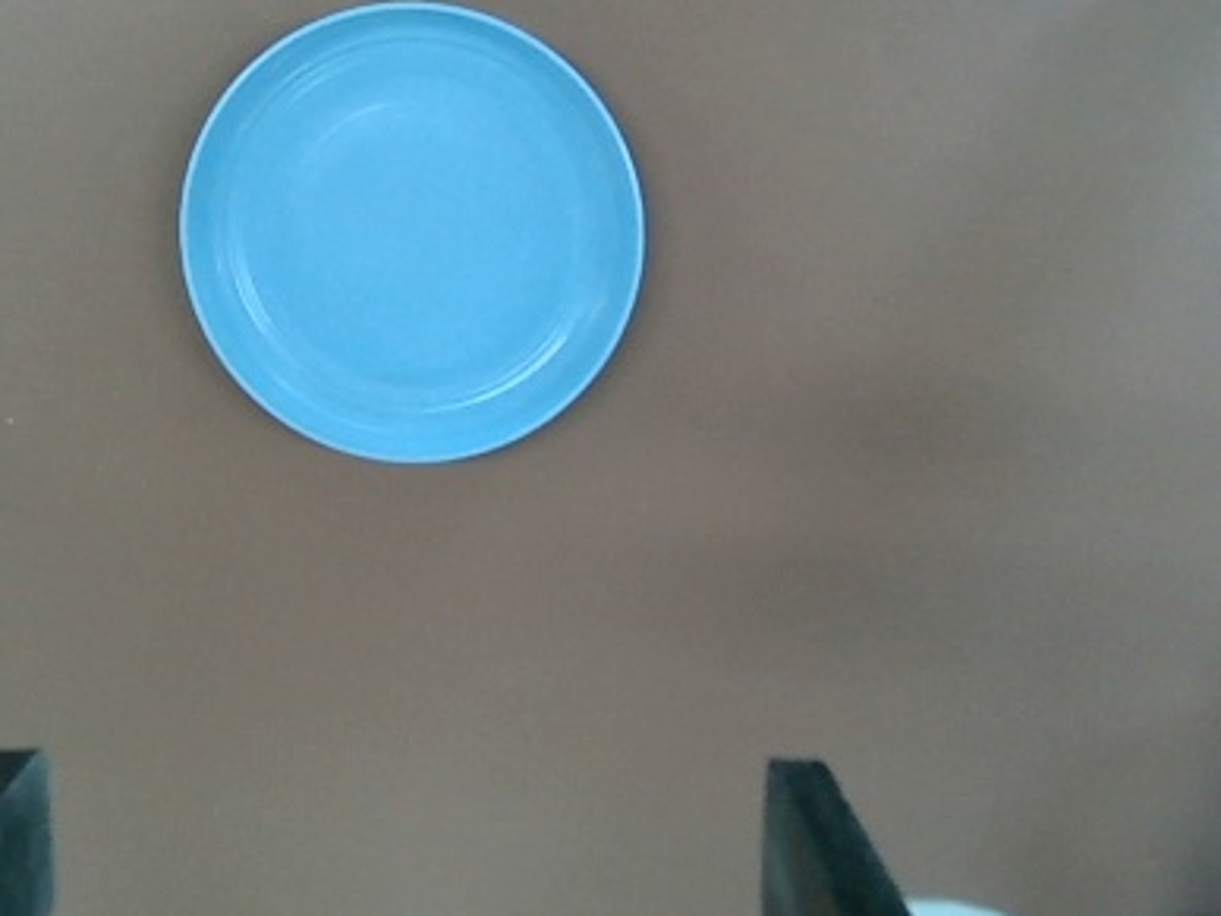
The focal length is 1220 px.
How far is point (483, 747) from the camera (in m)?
0.602
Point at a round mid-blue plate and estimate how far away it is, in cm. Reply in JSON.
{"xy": [410, 190], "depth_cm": 53.8}
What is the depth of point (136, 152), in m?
0.540
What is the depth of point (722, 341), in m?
0.557
